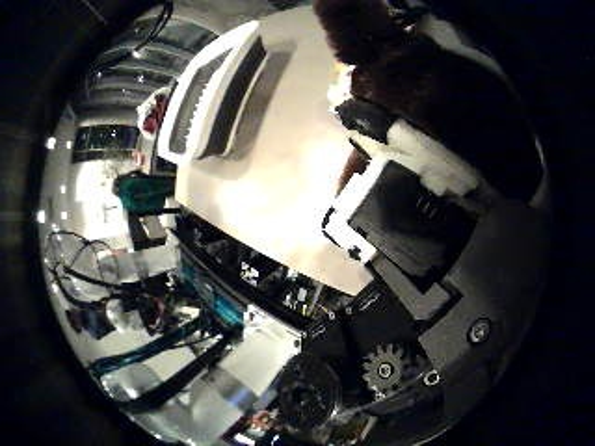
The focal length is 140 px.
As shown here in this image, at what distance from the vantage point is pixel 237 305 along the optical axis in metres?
0.286

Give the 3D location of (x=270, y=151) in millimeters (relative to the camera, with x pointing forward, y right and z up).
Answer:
(264, -50, 138)

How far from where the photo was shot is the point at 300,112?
227mm

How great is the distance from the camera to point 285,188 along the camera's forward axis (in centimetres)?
25.9

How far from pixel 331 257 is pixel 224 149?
319 mm

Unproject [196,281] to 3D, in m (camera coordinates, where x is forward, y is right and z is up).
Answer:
(0.361, -0.311, -0.194)

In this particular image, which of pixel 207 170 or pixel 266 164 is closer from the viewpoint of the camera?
pixel 266 164

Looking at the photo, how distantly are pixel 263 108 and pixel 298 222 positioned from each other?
267 mm

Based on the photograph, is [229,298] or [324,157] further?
[229,298]

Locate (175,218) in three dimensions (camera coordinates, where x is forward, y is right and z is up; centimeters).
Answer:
(119.3, -125.5, 1.6)

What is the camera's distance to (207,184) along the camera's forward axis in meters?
0.370

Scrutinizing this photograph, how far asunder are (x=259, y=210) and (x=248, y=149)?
0.143 meters

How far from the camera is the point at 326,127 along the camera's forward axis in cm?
21.2

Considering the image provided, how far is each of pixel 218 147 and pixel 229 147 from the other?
0.100 ft

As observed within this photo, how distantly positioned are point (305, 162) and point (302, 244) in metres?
0.148

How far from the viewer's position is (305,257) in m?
0.258

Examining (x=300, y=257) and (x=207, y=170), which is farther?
(x=207, y=170)

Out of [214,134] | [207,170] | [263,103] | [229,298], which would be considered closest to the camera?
[214,134]

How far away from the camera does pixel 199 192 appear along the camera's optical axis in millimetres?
393

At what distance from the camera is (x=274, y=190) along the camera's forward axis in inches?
10.64

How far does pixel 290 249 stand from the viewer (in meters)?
0.270

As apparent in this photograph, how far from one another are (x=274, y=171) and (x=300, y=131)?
92 mm

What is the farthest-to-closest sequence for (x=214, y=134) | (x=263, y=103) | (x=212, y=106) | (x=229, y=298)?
(x=229, y=298)
(x=263, y=103)
(x=214, y=134)
(x=212, y=106)
